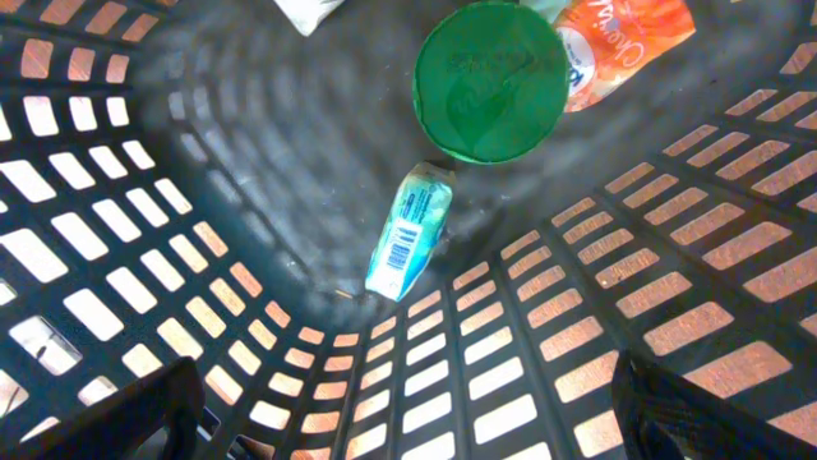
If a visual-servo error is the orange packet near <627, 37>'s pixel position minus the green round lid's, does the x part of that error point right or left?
right
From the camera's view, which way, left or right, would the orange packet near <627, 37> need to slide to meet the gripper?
left
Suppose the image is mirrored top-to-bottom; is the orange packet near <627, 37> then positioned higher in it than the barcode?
no
